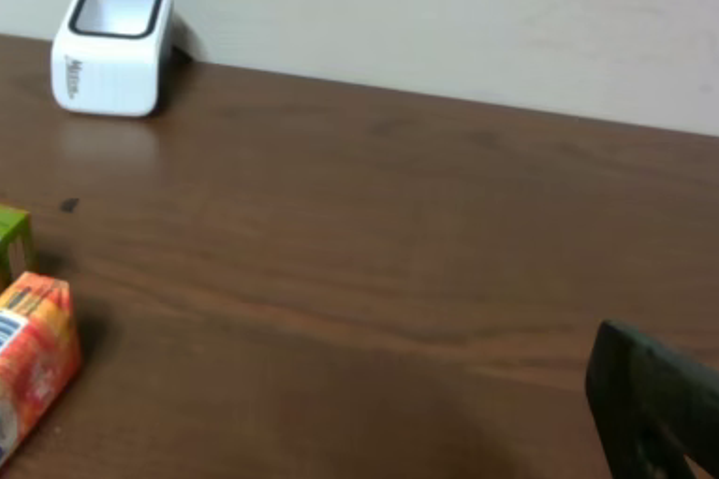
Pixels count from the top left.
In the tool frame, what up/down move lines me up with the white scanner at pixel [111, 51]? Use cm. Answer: Down: 5.2 cm.
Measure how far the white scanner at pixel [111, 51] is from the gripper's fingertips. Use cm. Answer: 42.7 cm.
